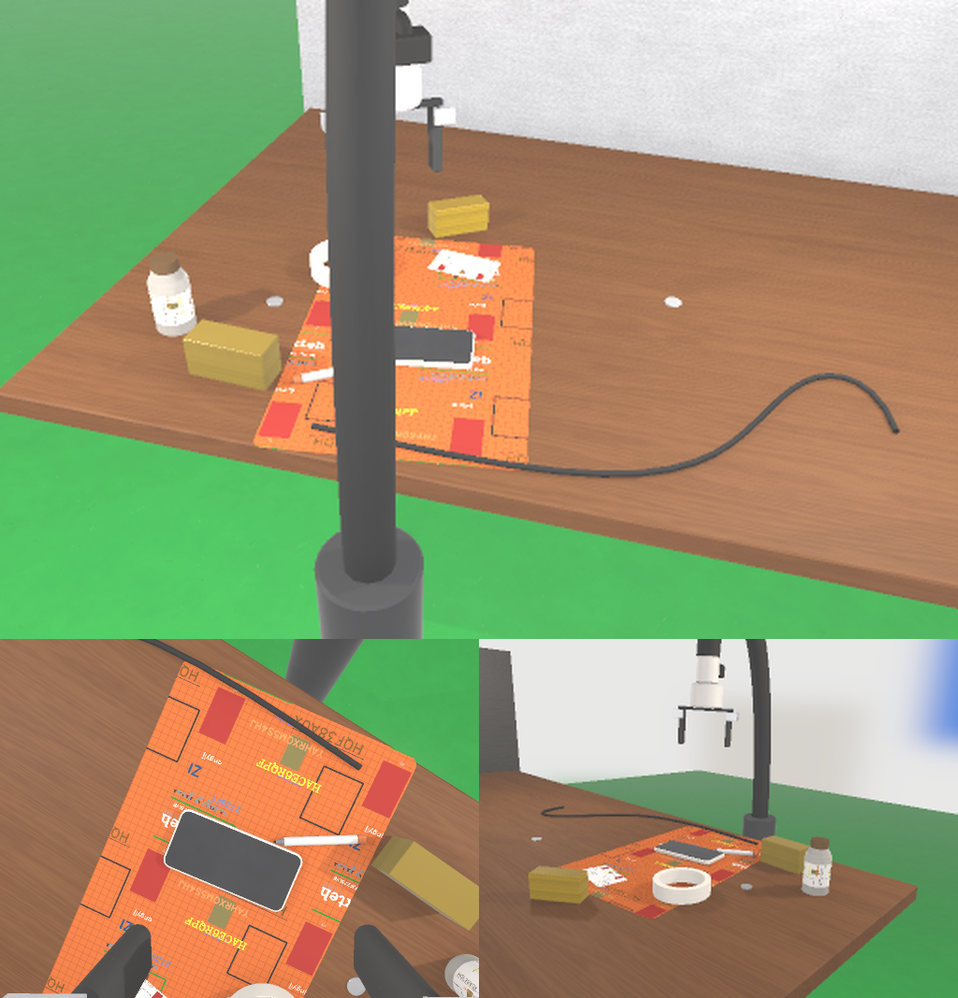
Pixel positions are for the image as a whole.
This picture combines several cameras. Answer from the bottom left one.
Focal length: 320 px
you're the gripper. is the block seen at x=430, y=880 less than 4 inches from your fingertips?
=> no
